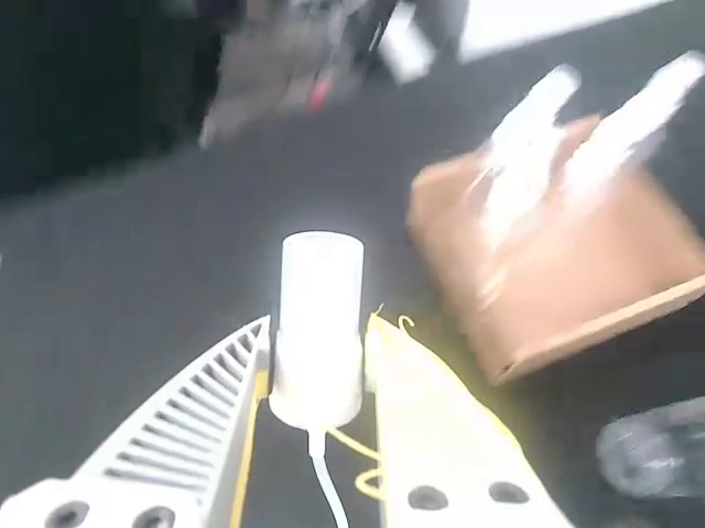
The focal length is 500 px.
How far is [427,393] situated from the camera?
0.336 feet

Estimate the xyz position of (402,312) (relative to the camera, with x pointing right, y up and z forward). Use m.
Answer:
(0.052, -0.045, 0.404)

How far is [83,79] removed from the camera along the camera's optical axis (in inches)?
27.22

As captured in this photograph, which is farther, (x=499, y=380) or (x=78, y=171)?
(x=78, y=171)

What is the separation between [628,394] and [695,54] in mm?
409

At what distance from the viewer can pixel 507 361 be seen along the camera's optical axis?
1.127ft

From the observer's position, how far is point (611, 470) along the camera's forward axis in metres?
0.334

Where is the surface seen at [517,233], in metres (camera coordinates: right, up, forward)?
(0.157, 0.020, 0.439)

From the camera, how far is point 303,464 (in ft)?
1.145

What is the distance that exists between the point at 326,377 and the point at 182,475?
1.86 inches

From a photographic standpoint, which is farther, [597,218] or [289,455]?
[597,218]

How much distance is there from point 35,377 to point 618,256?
1.579ft

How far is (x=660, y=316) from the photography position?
38.7cm

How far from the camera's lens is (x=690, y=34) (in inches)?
22.01

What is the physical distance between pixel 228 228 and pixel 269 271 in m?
0.062

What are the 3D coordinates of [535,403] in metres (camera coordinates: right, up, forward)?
(0.142, -0.105, 0.360)

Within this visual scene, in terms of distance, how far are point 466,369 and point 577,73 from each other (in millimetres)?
359

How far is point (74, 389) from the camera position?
0.390m

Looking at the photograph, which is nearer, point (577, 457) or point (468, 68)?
point (577, 457)

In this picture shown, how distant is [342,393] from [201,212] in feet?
1.242

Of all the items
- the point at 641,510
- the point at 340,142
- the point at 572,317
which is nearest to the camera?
the point at 641,510

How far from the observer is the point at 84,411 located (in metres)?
0.380

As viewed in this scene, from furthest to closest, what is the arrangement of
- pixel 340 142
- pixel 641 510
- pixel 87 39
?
pixel 87 39 > pixel 340 142 > pixel 641 510
